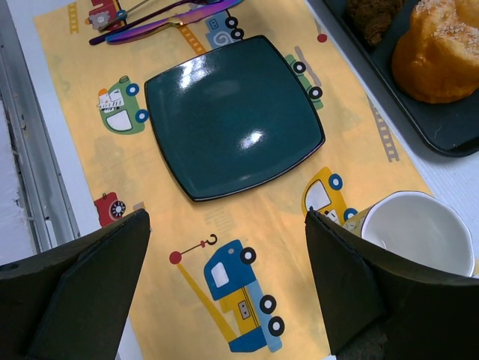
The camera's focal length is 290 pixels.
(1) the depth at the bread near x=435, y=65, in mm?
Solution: 317
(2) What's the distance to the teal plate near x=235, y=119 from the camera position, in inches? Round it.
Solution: 14
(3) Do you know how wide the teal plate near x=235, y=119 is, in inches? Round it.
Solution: 7
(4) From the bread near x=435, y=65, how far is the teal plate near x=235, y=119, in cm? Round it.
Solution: 23
